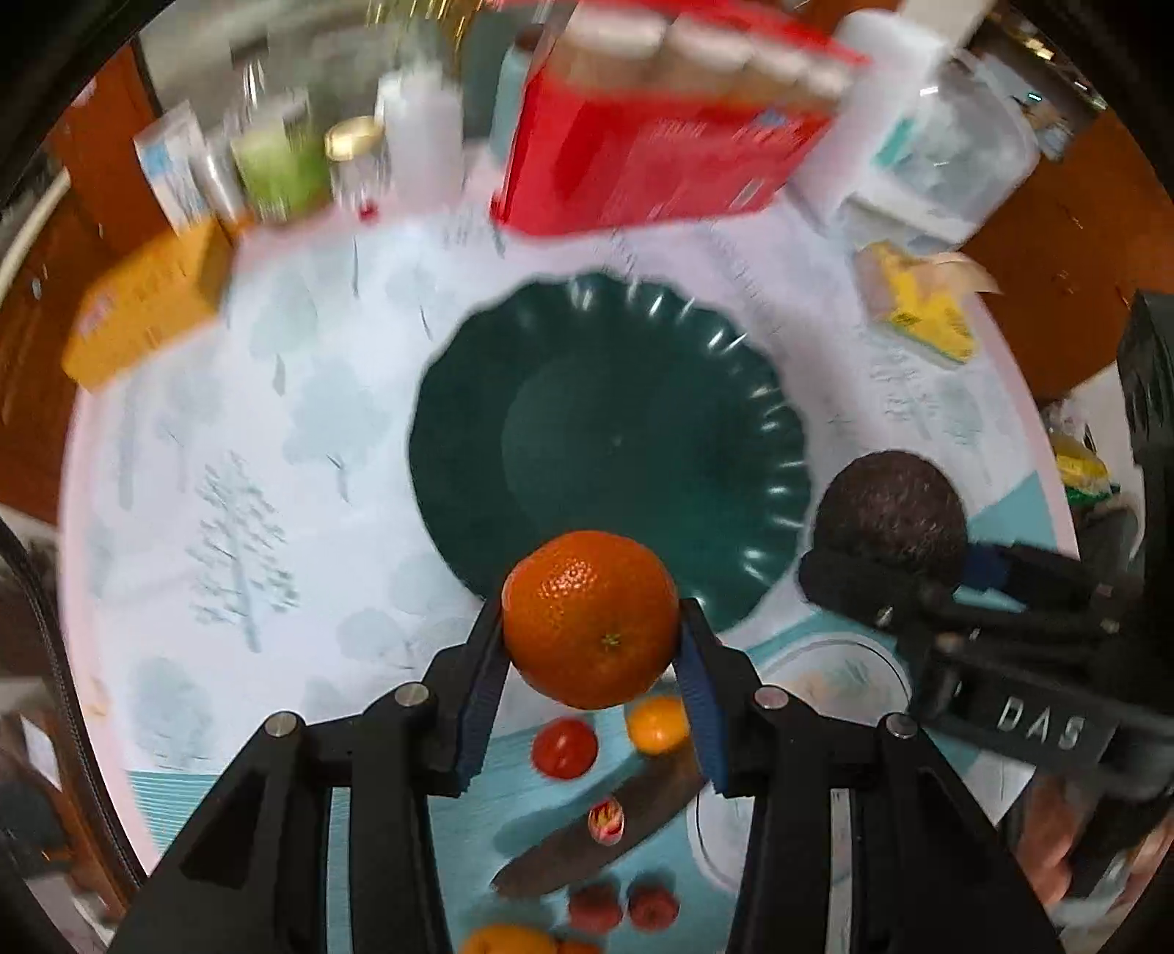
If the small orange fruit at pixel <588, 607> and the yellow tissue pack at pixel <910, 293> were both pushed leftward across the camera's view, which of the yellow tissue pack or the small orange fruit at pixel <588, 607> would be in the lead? The small orange fruit
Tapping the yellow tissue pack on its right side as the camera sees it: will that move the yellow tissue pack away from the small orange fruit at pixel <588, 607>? No
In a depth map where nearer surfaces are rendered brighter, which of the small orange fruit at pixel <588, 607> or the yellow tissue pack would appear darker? The yellow tissue pack
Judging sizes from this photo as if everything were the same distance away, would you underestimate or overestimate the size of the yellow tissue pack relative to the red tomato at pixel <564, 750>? Underestimate
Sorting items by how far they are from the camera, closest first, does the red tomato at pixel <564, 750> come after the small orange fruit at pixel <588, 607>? Yes
